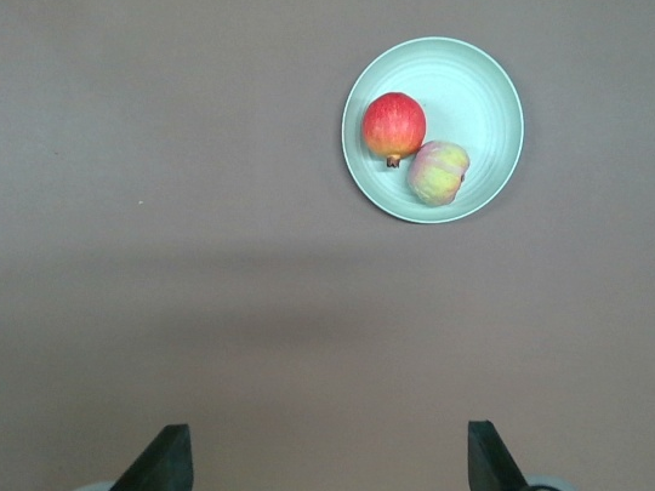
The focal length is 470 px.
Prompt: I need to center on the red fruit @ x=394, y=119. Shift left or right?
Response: right

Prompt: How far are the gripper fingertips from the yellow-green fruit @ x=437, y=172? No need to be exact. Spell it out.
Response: forty-two centimetres

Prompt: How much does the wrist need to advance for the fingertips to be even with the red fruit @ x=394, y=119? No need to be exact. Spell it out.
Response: thirty-nine centimetres

